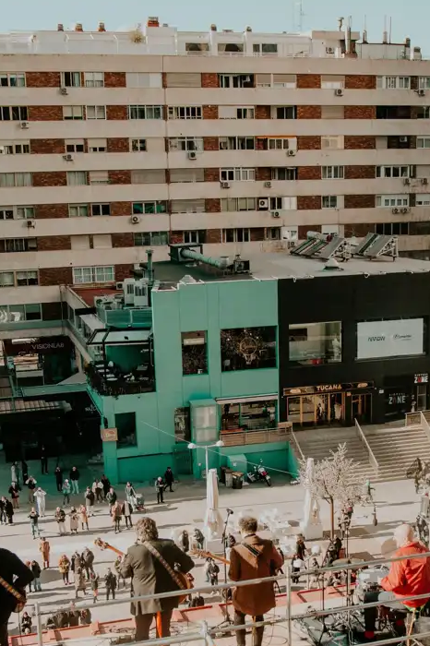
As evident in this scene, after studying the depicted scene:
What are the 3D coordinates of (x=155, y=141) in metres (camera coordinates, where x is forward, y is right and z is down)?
(45.49, -2.96, -9.06)

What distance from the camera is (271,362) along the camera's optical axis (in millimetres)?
33455

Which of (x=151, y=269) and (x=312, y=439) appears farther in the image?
(x=151, y=269)

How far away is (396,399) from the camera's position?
34.8m

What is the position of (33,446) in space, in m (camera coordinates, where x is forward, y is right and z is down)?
(35.40, -7.31, 4.98)

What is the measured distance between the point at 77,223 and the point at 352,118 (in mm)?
15669

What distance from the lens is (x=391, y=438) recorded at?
33408mm

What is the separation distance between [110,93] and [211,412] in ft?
63.6

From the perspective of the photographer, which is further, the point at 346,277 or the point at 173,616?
the point at 346,277

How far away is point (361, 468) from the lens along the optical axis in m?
31.7

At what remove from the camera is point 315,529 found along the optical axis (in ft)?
82.1

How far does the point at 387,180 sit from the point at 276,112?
7.33 metres

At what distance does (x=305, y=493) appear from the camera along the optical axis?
25633 millimetres

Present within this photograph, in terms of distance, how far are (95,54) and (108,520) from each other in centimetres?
2523

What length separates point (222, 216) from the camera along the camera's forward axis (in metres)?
47.3

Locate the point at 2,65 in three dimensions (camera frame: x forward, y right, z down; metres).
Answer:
(43.36, -10.00, -12.08)

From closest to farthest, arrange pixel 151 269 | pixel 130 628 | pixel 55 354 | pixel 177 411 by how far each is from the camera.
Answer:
pixel 130 628 → pixel 177 411 → pixel 151 269 → pixel 55 354

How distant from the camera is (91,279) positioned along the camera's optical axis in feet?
151

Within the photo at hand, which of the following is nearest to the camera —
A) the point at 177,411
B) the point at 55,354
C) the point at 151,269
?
the point at 177,411

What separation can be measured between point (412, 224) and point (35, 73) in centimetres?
2171

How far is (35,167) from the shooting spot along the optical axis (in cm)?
4431

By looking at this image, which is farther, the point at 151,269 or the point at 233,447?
the point at 151,269

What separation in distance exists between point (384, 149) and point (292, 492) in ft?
81.3
